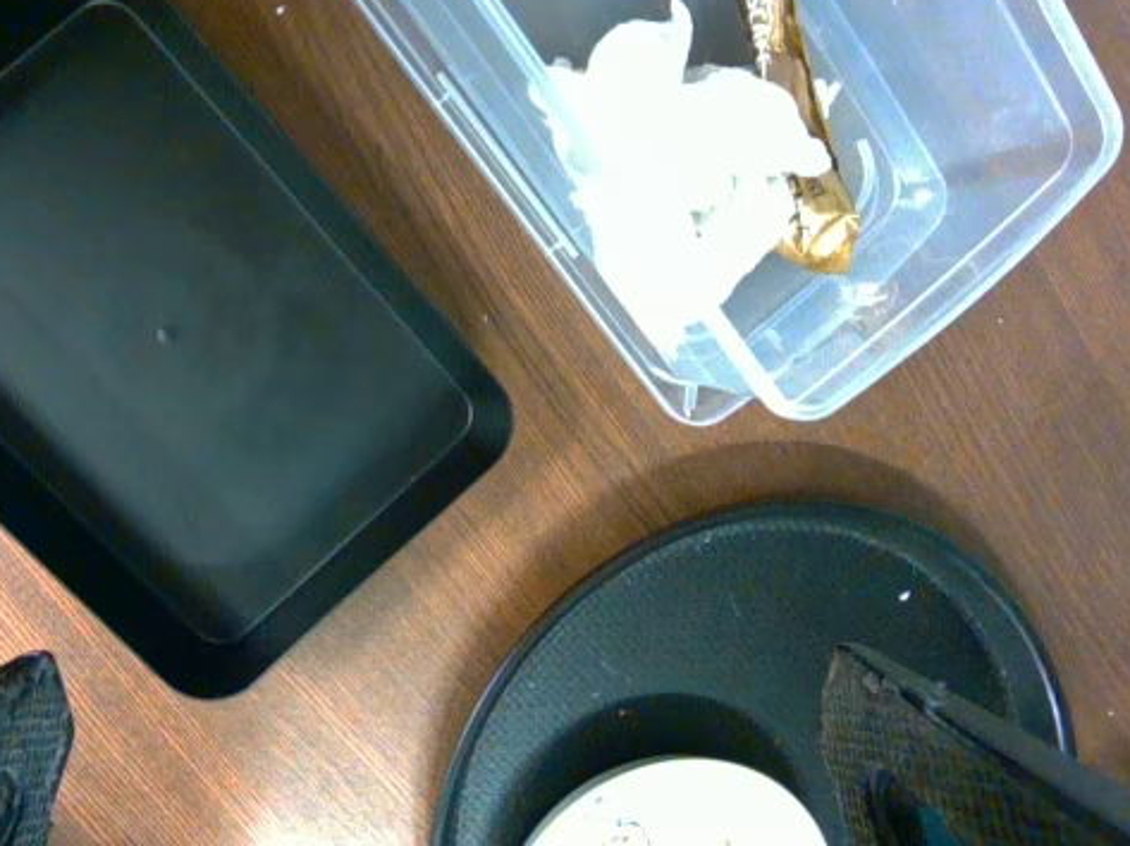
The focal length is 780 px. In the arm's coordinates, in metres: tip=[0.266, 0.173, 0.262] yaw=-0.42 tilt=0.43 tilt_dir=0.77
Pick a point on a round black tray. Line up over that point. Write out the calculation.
Round black tray: pixel (670, 665)
Spot straight below the gripper: (348, 458)
Error right in the image ≈ 0.164 m
Error up in the image ≈ -0.107 m
Image right, in the arm's axes = (cos(yaw), sin(yaw)) = (cos(-0.42), sin(-0.42)) = (0.913, -0.408)
Image up, in the arm's axes = (-sin(yaw), cos(yaw)) = (0.408, 0.913)
Move = error right · image right + error up · image up = 0.164 · (0.913, -0.408) + (-0.107) · (0.408, 0.913) = (0.106, -0.165) m
New position = tip + move = (0.266, 0.173) + (0.106, -0.165) = (0.372, 0.008) m
Length of the move = √(0.106² + (-0.165)²) = 0.196 m
Lined up before the move (within 0.02 m)? 0.196 ≥ 0.02, so no
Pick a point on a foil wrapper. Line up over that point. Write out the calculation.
Foil wrapper: pixel (818, 244)
Spot straight below the gripper: (348, 458)
Error right in the image ≈ 0.219 m
Error up in the image ≈ 0.103 m
Image right, in the arm's axes = (cos(yaw), sin(yaw)) = (cos(-0.42), sin(-0.42)) = (0.913, -0.408)
Image up, in the arm's axes = (-sin(yaw), cos(yaw)) = (0.408, 0.913)
Move = error right · image right + error up · image up = 0.219 · (0.913, -0.408) + 0.103 · (0.408, 0.913) = (0.242, 0.005) m
New position = tip + move = (0.266, 0.173) + (0.242, 0.005) = (0.508, 0.178) m
Length of the move = √(0.242² + 0.005²) = 0.242 m
Lined up before the move (within 0.02 m)? 0.242 ≥ 0.02, so no
